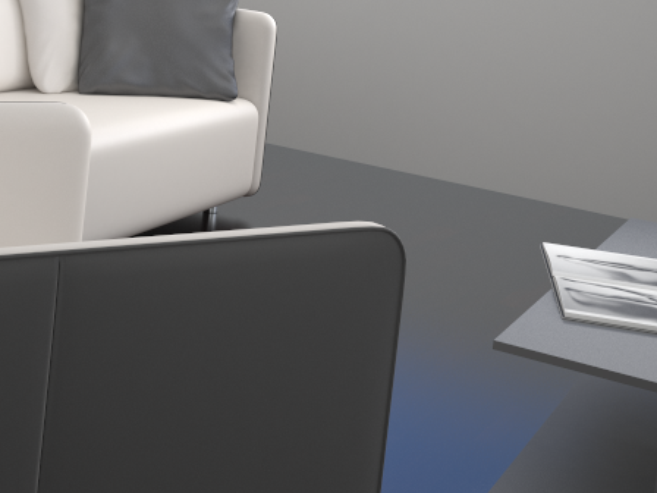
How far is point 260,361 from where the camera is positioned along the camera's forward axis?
1431 millimetres

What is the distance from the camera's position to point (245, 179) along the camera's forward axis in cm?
418

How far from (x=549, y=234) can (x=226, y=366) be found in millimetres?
3300

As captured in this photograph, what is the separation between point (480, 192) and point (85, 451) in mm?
3905

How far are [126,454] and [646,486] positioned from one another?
1494mm

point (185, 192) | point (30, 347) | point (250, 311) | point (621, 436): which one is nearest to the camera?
point (30, 347)

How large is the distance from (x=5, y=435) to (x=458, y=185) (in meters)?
4.05

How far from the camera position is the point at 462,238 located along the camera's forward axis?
172 inches

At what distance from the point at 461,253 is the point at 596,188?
3.45 feet

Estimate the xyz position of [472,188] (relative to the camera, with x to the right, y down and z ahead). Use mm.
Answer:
(559, -230, 5176)

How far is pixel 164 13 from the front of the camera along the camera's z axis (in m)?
4.03

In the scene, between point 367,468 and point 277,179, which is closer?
point 367,468

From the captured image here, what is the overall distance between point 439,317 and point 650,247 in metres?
0.60

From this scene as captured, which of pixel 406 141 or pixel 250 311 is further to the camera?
pixel 406 141

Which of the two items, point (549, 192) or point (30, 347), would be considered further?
point (549, 192)

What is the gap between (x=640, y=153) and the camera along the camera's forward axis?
4917 mm

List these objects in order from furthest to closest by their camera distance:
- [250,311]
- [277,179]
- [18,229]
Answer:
[277,179] → [18,229] → [250,311]

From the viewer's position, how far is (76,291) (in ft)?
4.13

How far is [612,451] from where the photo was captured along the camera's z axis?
274 cm

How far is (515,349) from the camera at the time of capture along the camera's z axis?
230 cm

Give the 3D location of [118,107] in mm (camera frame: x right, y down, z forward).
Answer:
(-602, -388, 3695)

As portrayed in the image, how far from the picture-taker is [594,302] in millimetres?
2578

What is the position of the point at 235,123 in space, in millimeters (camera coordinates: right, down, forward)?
(-285, -372, 4020)
